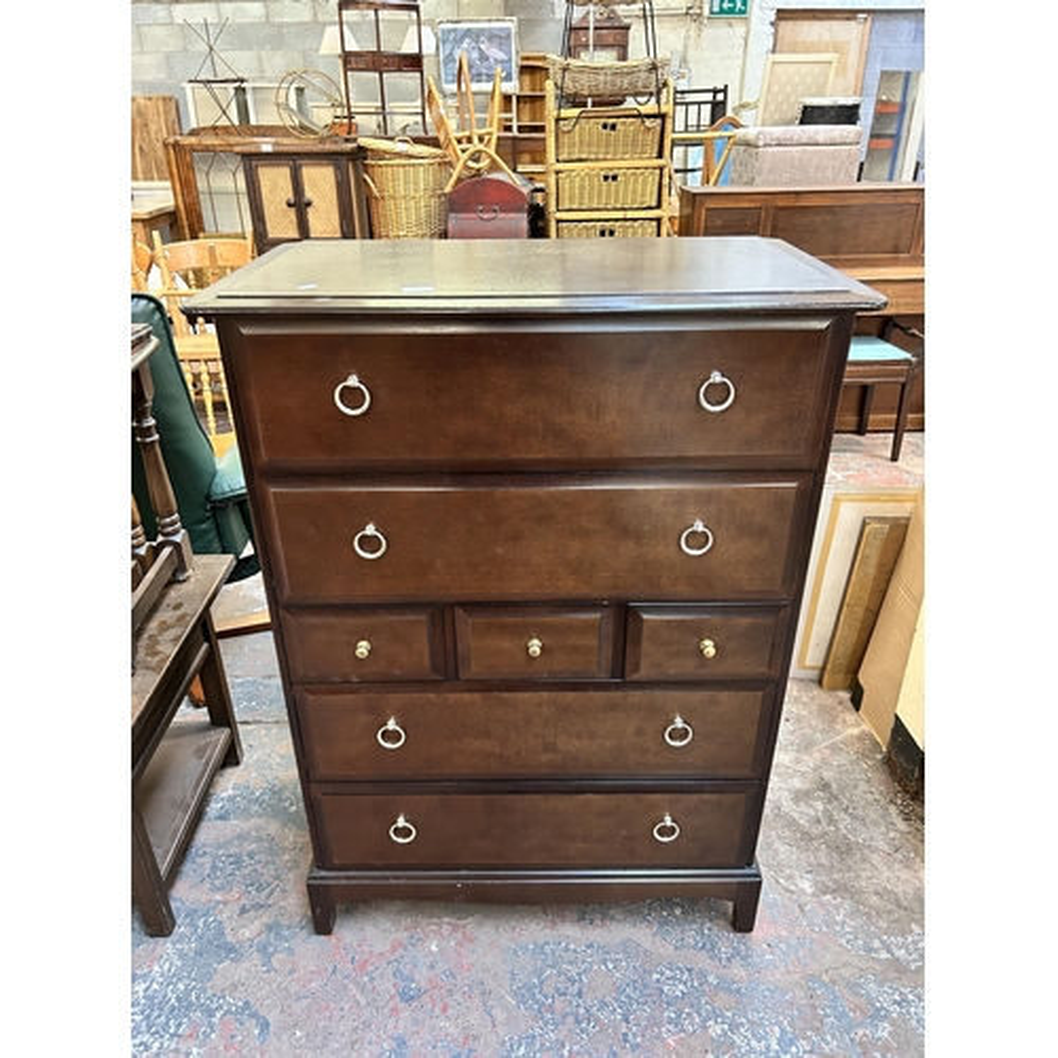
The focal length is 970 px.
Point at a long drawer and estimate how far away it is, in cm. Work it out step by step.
Location: (536, 396)
Opposite edges: (244, 400), (828, 392)
Apparent size = sqrt((828 - 244)^2 + (400 - 392)^2) = 584 px
Physical size: about 75.5 cm
Distance = focal length * physical size / apparent size = 970 * 75.5 / 584 = 125.4 cm
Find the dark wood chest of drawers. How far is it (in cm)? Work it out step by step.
Location: (532, 551)
Opposite edges: (525, 900), (538, 240)
Apparent size = sqrt((538 - 525)^2 + (900 - 240)^2) = 660 px
Physical size: about 92.0 cm
Distance = focal length * physical size / apparent size = 970 * 92.0 / 660 = 135.2 cm
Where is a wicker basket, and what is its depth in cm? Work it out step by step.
Location: (608, 77)
Opposite edges: (551, 79), (667, 77)
Apparent size = sqrt((667 - 551)^2 + (79 - 77)^2) = 116 px
Physical size: about 40.6 cm
Distance = focal length * physical size / apparent size = 970 * 40.6 / 116 = 339.5 cm
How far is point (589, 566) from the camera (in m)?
1.362
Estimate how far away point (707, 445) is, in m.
1.287
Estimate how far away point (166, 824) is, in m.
1.782
